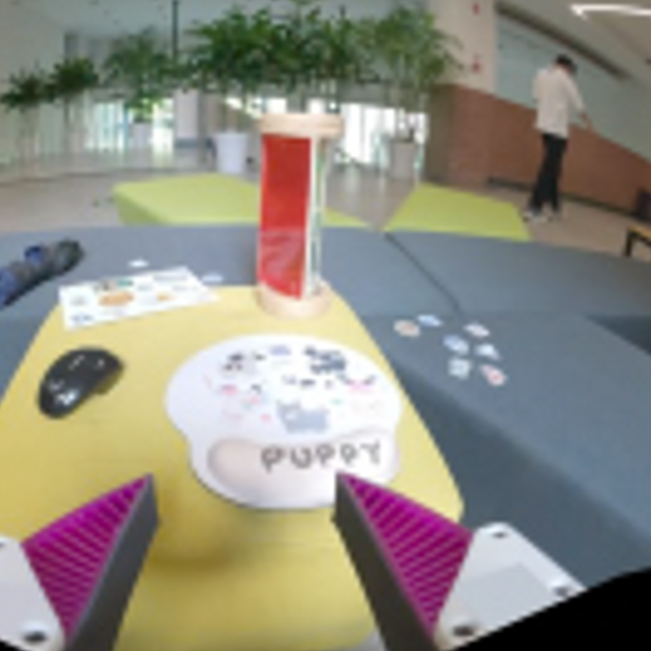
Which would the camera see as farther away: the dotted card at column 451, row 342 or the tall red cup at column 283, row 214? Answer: dotted card
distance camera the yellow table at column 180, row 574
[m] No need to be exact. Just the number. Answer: 0.24
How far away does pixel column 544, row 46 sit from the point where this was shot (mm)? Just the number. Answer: 5519
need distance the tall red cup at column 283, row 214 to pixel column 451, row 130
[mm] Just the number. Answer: 4618
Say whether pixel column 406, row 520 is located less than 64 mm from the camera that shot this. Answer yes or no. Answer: No
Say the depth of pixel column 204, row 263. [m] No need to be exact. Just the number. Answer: 0.80
